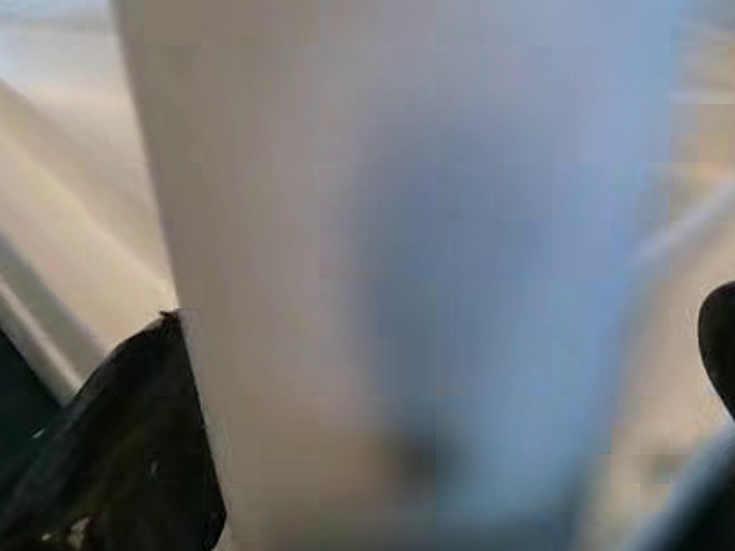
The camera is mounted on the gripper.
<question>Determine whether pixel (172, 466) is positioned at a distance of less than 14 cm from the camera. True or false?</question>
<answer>True.</answer>
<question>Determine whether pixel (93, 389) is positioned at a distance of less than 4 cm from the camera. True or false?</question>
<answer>False.</answer>
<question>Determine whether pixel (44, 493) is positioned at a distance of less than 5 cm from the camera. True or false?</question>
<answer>False.</answer>
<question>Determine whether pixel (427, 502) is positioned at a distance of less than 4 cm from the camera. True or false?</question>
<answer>False.</answer>
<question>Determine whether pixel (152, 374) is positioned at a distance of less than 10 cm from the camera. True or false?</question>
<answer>True.</answer>
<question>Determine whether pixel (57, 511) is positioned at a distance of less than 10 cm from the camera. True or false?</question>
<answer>True.</answer>
